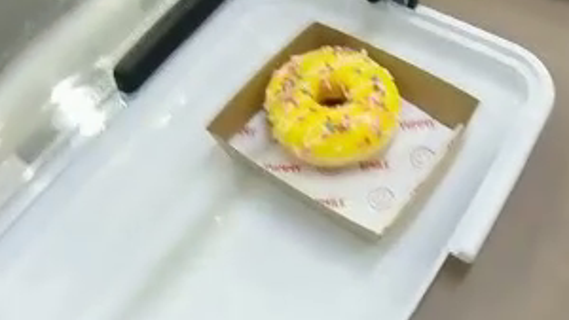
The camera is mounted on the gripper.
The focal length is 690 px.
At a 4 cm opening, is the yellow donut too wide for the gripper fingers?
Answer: yes
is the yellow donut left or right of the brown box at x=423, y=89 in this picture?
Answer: left
